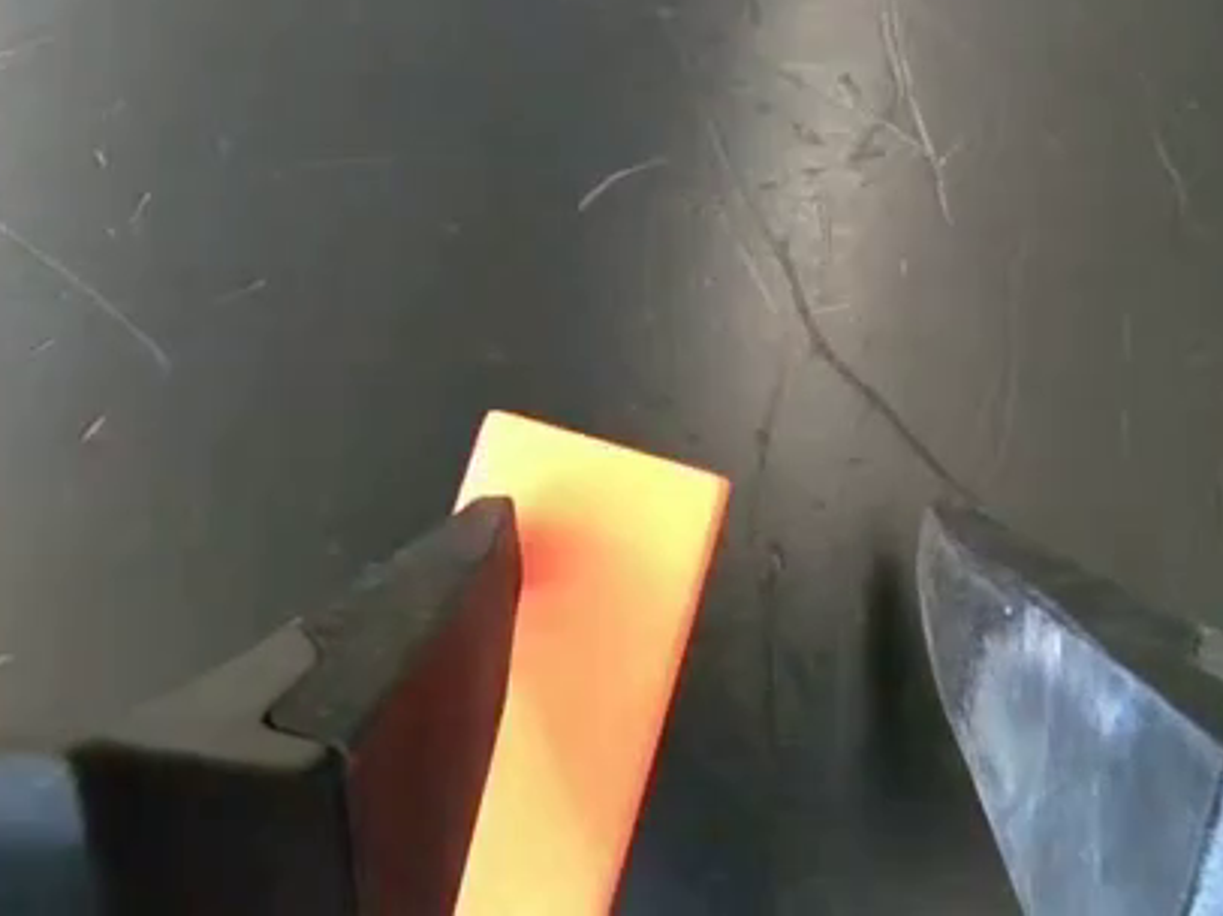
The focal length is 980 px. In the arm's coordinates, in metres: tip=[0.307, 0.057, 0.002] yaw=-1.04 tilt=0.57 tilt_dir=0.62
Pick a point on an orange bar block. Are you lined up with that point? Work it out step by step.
Orange bar block: at (570, 646)
Where the gripper would land: (728, 552)
Error right in the image: about -0.017 m
Error up in the image: about -0.010 m
Image right, in the arm's axes = (cos(yaw), sin(yaw)) = (cos(-1.04), sin(-1.04)) = (0.506, -0.862)
Image up, in the arm's axes = (-sin(yaw), cos(yaw)) = (0.862, 0.506)
Move = error right * image right + error up * image up = -0.017 * (0.506, -0.862) + (-0.010) * (0.862, 0.506) = (-0.017, 0.010) m
Target = tip + move = (0.307, 0.057) + (-0.017, 0.010) = (0.290, 0.067) m
Distance to move = sqrt((-0.017)^2 + 0.010^2) = 0.01972 m
Lined up (within 0.02 m)? 0.01972 < 0.02, so yes
